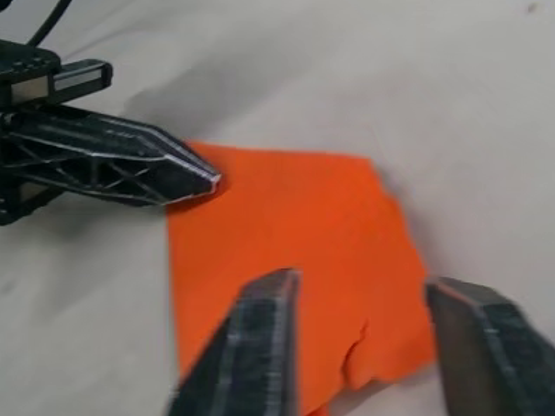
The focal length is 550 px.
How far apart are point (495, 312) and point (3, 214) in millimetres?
175

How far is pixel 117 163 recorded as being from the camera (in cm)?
18.3

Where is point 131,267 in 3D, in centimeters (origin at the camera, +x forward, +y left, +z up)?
(18.9, 4.9, -2.0)

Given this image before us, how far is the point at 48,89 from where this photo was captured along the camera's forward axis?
0.20m

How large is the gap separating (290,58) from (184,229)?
81 mm

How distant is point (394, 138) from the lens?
17.0cm

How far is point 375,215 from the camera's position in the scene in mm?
150

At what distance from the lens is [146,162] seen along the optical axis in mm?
181

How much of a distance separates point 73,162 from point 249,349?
0.14m

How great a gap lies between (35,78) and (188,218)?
0.07 meters

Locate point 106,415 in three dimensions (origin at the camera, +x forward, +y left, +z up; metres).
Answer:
(0.158, 0.048, -0.059)

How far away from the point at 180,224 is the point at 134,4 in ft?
0.55

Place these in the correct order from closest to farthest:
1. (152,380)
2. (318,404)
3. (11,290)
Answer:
(318,404) → (152,380) → (11,290)

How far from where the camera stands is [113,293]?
187 millimetres

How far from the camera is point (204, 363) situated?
0.07 meters

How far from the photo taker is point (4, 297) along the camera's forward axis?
0.21m

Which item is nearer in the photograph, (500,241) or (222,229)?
(500,241)

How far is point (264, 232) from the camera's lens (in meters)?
0.17

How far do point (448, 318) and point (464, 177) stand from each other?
2.74 inches

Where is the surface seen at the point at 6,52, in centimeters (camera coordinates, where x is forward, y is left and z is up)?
(19.9, 9.3, 5.4)

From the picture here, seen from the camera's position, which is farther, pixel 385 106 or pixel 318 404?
pixel 385 106

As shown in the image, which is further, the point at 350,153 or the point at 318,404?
the point at 350,153

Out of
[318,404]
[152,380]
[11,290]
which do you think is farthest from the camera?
[11,290]
